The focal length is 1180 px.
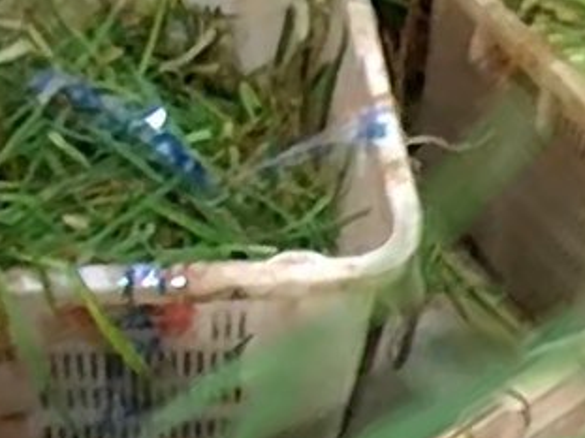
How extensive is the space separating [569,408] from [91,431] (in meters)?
0.449

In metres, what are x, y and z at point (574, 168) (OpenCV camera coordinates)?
(0.291, -0.052, 1.212)

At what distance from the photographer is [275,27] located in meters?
1.355

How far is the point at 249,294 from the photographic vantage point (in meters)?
0.920

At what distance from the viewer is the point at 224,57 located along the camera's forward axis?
1381 millimetres

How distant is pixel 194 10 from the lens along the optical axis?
1.359 metres

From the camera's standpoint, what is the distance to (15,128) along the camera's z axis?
1.167 metres

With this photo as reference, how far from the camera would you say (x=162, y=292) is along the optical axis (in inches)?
36.88

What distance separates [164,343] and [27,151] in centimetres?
27.9

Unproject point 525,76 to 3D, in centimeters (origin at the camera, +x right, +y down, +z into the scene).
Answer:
(25.0, -15.3, 126.0)

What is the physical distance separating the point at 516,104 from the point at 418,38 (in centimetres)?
24.9

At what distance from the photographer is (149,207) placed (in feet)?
3.446

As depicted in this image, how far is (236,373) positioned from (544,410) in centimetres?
31.0

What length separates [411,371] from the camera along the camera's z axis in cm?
116.1

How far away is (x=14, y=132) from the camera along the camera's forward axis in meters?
1.166

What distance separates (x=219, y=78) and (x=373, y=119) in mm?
340

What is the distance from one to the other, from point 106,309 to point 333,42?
1.614ft

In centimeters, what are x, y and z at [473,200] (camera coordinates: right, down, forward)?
(20.7, -2.2, 134.8)
